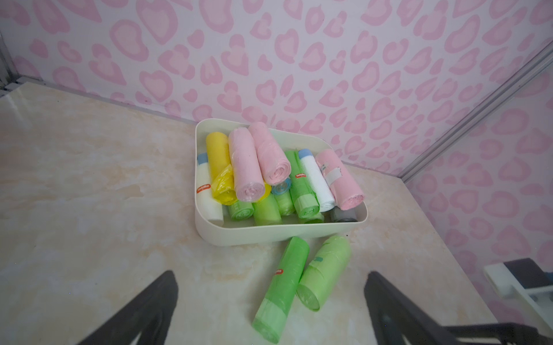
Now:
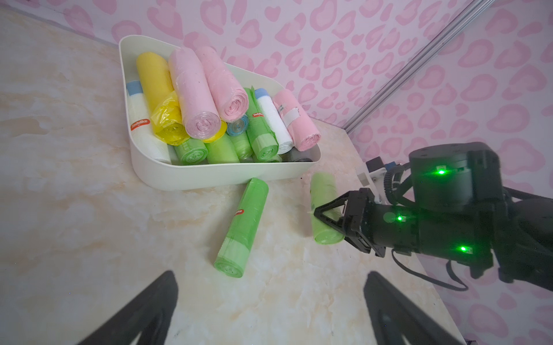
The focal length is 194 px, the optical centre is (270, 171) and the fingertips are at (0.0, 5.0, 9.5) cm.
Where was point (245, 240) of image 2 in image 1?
[282, 304]
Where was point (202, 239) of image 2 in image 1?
[243, 296]
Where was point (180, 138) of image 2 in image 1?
[232, 199]
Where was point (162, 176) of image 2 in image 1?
[214, 234]
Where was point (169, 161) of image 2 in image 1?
[221, 220]
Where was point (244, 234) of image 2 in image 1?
[281, 297]
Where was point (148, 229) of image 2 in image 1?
[200, 280]
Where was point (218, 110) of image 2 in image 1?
[263, 177]
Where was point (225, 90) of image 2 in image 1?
[271, 160]
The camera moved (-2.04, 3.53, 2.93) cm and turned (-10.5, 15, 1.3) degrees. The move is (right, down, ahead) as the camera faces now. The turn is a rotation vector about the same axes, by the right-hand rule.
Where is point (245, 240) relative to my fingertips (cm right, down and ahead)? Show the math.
Same point in image 1: (282, 304)
Lens distortion: small, but non-square pixels can throw off triangulation
Estimated depth ≈ 27.1 cm
Right of the camera ≈ -3.5 cm
Down from the camera ≈ 9.0 cm
From the fingertips = (right, down, depth) − fingertips = (-3.5, 9.0, 27.1) − (0.0, 5.0, 9.5) = (-3.5, 4.0, 17.6) cm
Between the fingers? no
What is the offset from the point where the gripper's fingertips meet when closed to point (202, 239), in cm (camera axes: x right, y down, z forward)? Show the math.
Same point in image 1: (243, 296)
Lens distortion: small, but non-square pixels can throw off triangulation
Estimated depth ≈ 27.8 cm
Right of the camera ≈ -9.8 cm
Down from the camera ≈ 9.2 cm
From the fingertips = (right, down, depth) − fingertips = (-9.8, 9.2, 27.8) − (0.0, 5.0, 9.5) = (-9.8, 4.2, 18.3) cm
Between the fingers? no
